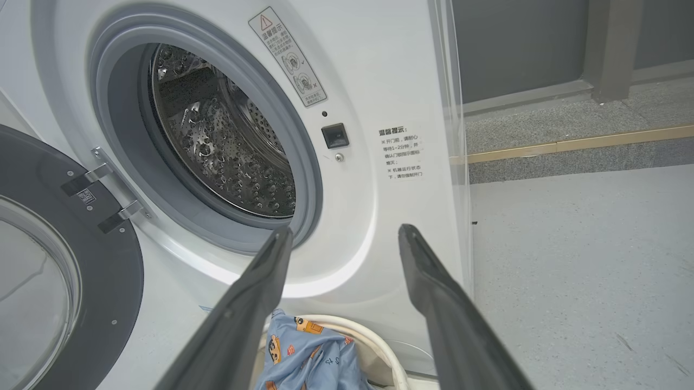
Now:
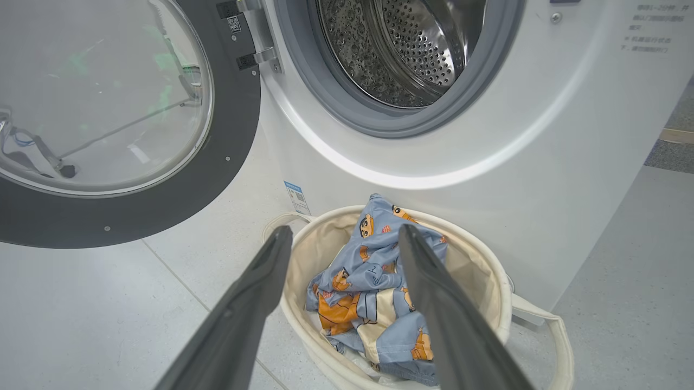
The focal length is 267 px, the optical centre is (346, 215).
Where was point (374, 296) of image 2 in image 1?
out of view
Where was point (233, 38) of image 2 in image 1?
[88, 208]
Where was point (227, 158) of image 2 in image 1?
[114, 321]
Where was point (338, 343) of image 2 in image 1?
out of view
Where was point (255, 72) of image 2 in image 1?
[123, 229]
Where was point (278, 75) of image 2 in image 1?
[152, 220]
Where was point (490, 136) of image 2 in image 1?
[344, 243]
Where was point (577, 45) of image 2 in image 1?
[365, 174]
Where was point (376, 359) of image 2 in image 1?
out of view
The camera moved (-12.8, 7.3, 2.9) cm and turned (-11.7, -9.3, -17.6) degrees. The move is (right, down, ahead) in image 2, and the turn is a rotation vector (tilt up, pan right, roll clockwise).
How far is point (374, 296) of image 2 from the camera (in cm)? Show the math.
Same point in image 1: out of view, so can't triangulate
Estimated depth ≈ 37.3 cm
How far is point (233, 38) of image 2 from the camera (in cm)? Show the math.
Same point in image 1: (88, 208)
Lens distortion: too large to triangulate
Estimated depth ≈ 43.1 cm
